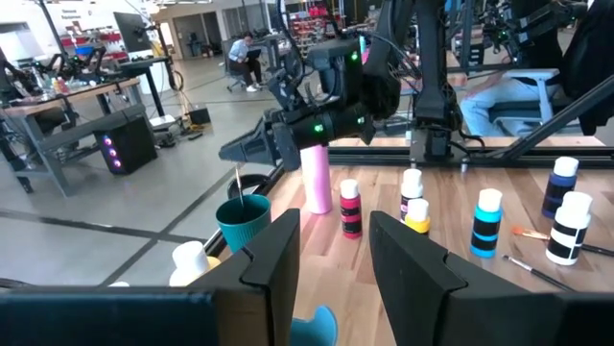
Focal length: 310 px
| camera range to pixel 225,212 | 0.47 m |
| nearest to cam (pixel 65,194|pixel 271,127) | pixel 271,127 |
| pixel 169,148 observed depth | 3.95 m |
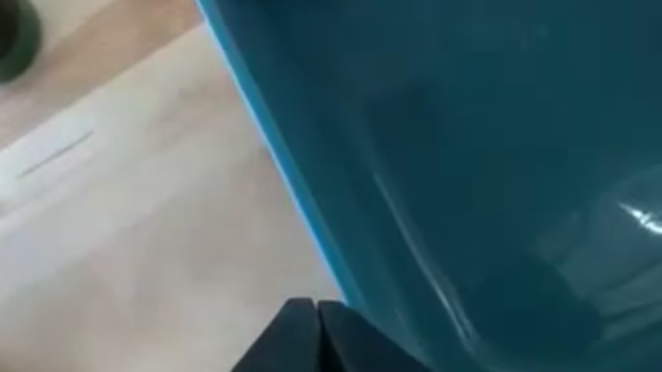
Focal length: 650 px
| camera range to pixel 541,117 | 0.18 m |
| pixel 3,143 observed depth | 0.20 m |
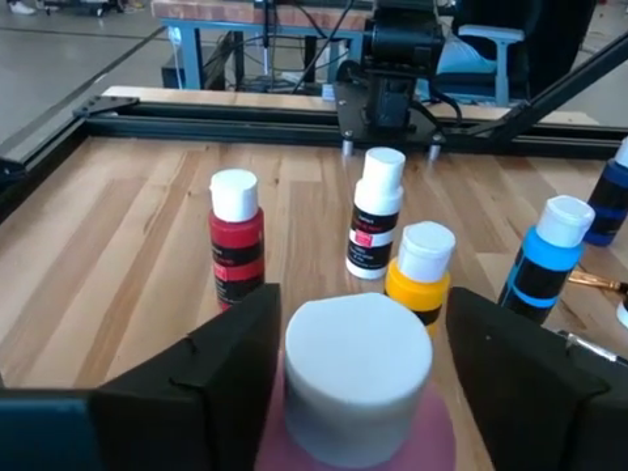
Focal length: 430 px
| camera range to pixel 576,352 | 0.07 m |
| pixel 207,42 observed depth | 1.76 m |
